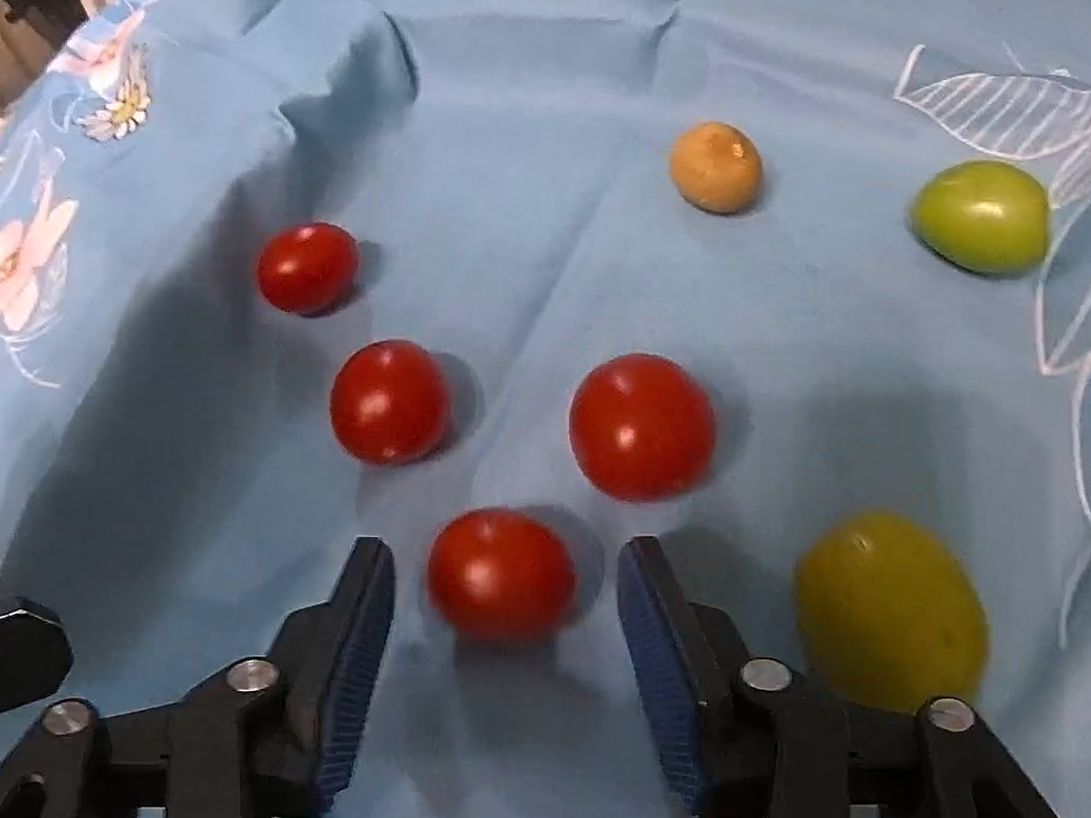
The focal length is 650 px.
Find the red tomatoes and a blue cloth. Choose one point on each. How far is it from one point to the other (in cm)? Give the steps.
Red tomatoes: at (642, 426), depth ≈ 12.6 cm
Blue cloth: at (509, 15), depth ≈ 20.8 cm
Offset across the image ≈ 14.5 cm
Depth offset = 20.8 - 12.6 = 8.2 cm
Distance = √(offset across the image² + depth offset²) = √(14.5² + 8.2²) = 16.7 cm
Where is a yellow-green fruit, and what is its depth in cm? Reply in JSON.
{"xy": [892, 612], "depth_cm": 9.1}
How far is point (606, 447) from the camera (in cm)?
12.8
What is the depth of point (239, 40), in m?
0.29
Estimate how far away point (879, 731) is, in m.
0.07
